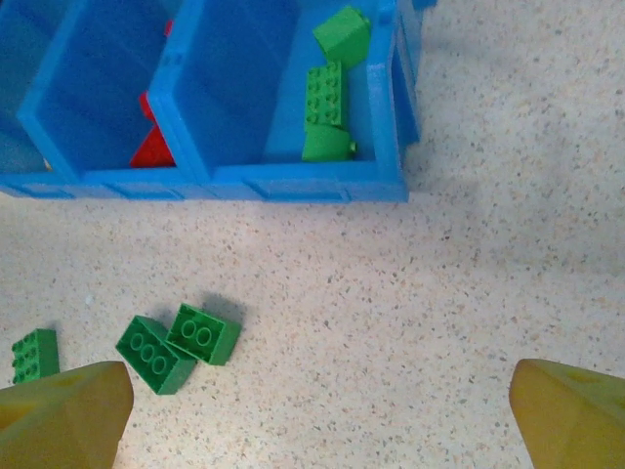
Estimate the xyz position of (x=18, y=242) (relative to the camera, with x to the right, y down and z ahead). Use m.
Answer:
(-0.355, 0.005, 0.454)

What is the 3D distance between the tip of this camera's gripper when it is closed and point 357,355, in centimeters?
17.1

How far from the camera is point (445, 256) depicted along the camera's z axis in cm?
25.5

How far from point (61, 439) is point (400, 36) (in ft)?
0.78

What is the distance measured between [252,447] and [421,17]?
1.202 feet

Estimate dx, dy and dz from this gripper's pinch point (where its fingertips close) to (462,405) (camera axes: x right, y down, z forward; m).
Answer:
(0.086, 0.063, 0.130)

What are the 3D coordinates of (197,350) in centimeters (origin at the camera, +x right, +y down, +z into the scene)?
(-8.8, 8.5, 28.9)

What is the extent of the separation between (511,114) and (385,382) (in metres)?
0.21

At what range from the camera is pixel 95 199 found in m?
0.42

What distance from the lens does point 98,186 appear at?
13.42 inches

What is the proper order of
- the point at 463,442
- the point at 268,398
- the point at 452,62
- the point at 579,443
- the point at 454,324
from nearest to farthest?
the point at 579,443 < the point at 463,442 < the point at 454,324 < the point at 268,398 < the point at 452,62

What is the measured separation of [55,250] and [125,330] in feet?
0.60

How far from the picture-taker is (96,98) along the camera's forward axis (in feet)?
1.17

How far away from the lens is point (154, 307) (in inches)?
13.32

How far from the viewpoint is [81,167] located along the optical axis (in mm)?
346

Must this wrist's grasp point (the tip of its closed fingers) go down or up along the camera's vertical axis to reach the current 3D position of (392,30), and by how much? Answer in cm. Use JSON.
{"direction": "up", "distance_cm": 14.0}

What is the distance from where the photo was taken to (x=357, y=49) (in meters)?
0.32

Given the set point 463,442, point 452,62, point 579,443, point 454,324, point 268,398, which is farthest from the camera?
point 452,62

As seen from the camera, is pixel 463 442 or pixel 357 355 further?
pixel 357 355

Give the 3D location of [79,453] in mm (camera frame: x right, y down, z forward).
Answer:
(-46, 43, 75)

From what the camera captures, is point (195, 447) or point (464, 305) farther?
point (195, 447)

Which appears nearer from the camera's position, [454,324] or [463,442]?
[463,442]

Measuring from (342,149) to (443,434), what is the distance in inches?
7.90

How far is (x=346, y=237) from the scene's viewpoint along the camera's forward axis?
288mm

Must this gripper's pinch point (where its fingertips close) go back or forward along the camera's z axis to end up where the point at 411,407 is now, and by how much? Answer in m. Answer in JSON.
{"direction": "forward", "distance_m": 0.140}

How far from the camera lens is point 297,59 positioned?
1.203 feet

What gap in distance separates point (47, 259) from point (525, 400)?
1.576ft
